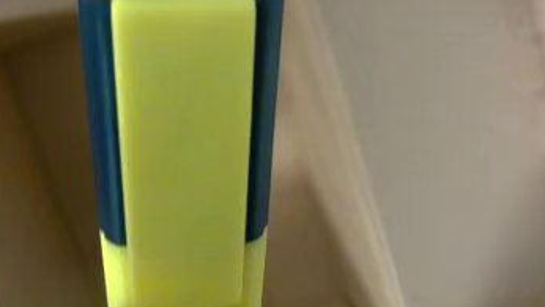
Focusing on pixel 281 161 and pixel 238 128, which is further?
pixel 281 161

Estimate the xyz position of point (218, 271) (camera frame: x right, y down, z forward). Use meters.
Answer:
(-0.008, 0.017, 0.074)

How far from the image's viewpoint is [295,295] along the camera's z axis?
0.934 feet

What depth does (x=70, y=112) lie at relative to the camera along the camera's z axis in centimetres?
25.2

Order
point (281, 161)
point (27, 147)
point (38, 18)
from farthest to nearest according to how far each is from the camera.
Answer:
point (281, 161)
point (27, 147)
point (38, 18)

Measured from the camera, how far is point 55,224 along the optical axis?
246 mm

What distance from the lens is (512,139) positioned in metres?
0.241

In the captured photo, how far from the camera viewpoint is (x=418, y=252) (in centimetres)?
18.8

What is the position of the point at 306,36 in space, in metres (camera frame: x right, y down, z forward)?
(0.010, -0.037, 0.170)

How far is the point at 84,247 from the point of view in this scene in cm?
26.3

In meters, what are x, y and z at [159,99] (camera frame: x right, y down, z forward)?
(-0.015, -0.007, 0.065)

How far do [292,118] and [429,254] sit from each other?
0.104m

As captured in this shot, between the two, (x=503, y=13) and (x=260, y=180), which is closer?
(x=260, y=180)

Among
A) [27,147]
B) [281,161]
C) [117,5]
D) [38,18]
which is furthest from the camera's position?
[281,161]

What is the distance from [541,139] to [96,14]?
9.43 inches

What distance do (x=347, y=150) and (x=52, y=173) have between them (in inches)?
6.27

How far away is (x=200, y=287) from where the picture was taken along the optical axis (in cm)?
7.4

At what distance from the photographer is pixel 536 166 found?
25.1 centimetres

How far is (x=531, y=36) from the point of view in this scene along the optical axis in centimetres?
25.0

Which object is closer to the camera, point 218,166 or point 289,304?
point 218,166

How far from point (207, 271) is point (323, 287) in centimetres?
22.2
